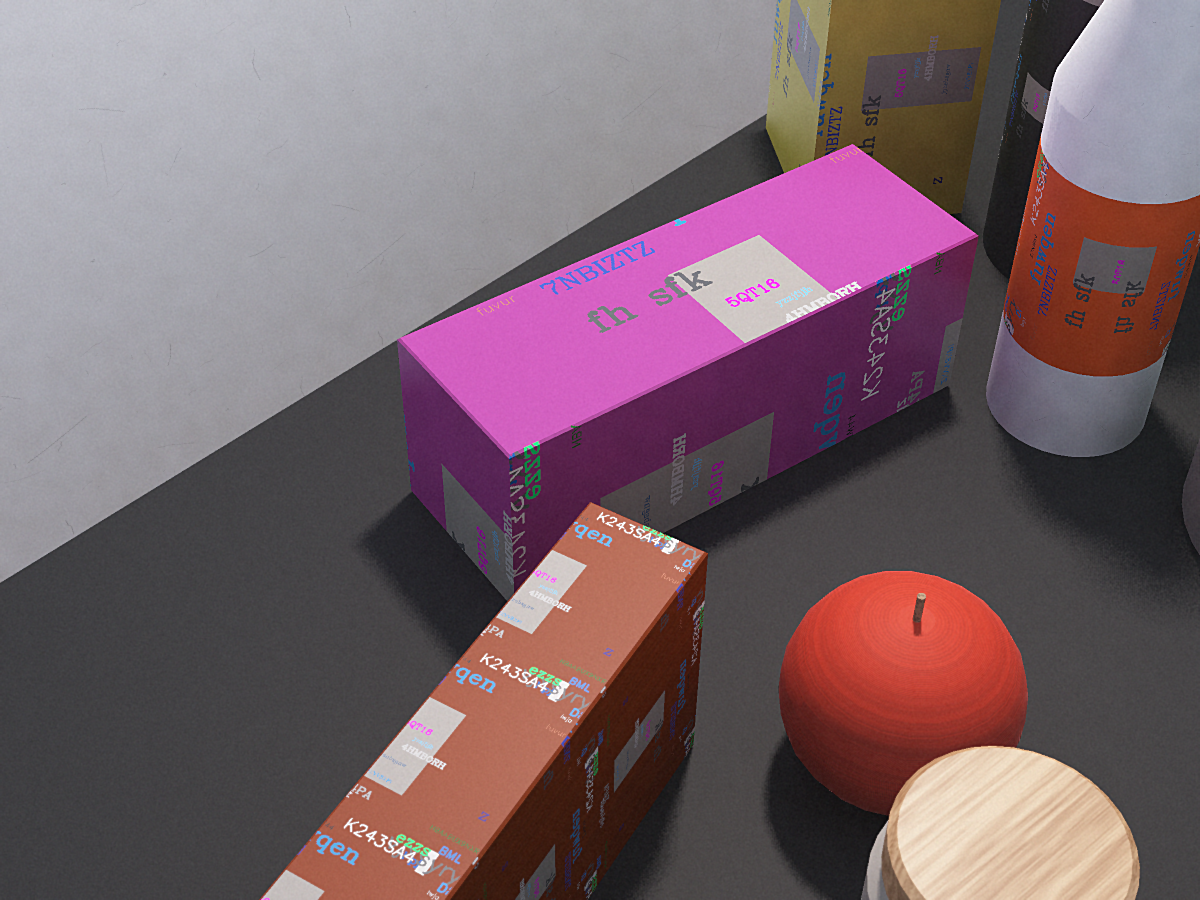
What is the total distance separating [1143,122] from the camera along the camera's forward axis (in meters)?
0.559

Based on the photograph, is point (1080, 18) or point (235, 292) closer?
point (1080, 18)

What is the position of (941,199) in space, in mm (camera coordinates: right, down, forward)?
(144, -106, 755)

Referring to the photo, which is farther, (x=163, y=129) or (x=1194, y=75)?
(x=163, y=129)

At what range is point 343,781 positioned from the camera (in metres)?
0.553

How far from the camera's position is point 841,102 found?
712 millimetres

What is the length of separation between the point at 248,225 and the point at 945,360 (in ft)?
1.922

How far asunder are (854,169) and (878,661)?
0.740ft

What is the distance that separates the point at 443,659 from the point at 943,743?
17.1 cm

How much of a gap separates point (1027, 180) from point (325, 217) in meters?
0.592

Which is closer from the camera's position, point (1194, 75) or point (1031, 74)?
point (1194, 75)

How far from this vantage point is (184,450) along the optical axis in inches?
46.84

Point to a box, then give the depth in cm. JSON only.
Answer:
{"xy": [684, 361], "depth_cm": 58.3}

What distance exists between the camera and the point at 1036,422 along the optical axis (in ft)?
2.143

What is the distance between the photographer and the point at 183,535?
626 millimetres

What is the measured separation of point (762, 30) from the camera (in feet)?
4.723

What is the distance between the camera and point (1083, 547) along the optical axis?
0.625 meters

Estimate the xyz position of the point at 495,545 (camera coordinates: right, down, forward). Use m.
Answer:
(-0.035, 0.032, 0.592)
